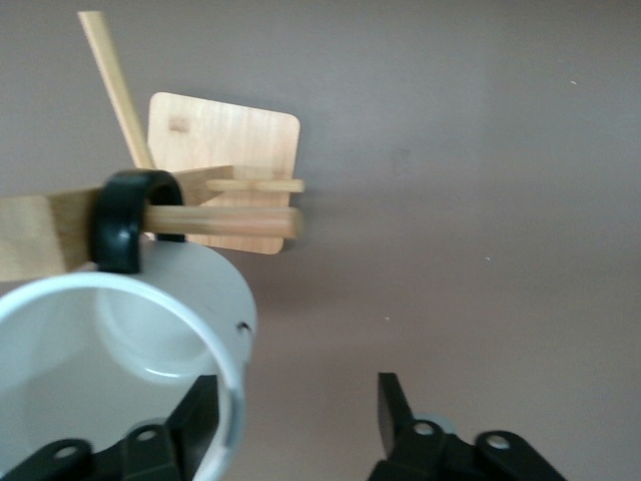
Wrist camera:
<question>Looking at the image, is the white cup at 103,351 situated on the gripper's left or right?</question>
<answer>left</answer>
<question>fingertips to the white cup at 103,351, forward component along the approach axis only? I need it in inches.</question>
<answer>1.1</answer>
